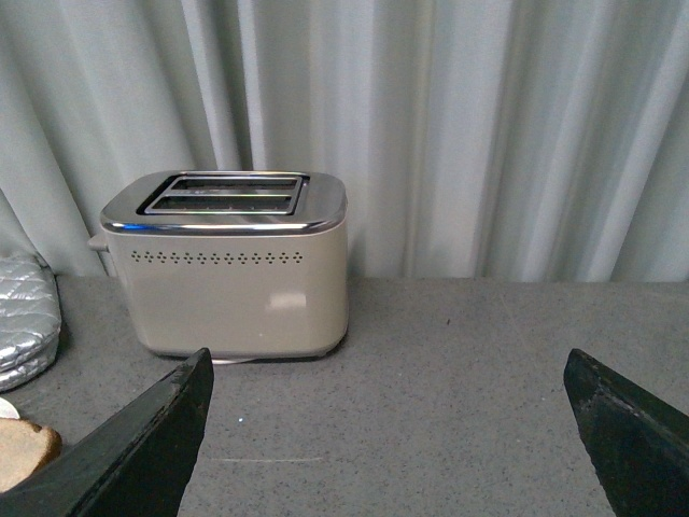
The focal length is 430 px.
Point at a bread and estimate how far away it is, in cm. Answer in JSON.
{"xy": [29, 446], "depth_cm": 37.5}
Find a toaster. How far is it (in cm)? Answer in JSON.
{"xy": [230, 259], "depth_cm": 42.0}
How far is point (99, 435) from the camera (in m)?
0.070
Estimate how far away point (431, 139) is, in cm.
59.6
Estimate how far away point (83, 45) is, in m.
0.498
